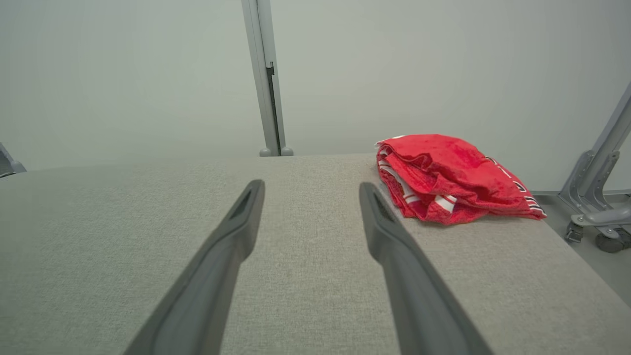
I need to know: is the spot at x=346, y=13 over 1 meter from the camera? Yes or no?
no
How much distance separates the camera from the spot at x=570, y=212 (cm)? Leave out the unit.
74.2
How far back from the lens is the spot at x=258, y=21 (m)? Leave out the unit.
0.613
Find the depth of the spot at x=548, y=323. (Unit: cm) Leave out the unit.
20.5
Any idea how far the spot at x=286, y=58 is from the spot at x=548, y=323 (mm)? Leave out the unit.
697
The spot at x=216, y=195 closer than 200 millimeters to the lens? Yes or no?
no
